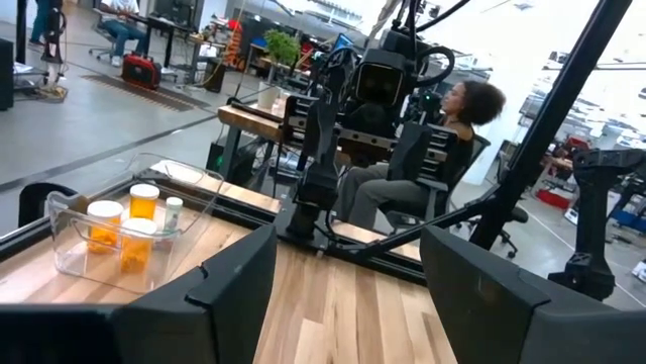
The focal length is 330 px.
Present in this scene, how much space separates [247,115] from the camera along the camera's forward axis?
1744mm

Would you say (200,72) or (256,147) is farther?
(200,72)

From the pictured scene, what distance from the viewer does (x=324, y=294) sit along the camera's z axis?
22.85 inches

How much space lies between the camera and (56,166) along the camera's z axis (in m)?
2.250

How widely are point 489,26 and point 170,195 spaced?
4.945 metres

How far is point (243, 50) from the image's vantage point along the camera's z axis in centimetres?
490.7

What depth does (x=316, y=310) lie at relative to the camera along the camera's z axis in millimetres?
536

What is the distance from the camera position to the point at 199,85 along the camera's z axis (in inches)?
209.29

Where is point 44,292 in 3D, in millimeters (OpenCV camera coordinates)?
(-352, 136, 406)

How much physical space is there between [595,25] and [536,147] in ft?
0.689

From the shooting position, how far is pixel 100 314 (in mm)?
35

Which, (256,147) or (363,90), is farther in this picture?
(256,147)

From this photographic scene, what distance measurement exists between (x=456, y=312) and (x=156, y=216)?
651 mm

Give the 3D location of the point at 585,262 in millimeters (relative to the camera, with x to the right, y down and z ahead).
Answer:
(547, 163, 678)

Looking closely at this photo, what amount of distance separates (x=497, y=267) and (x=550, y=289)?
0.038 ft

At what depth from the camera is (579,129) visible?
13.899 feet
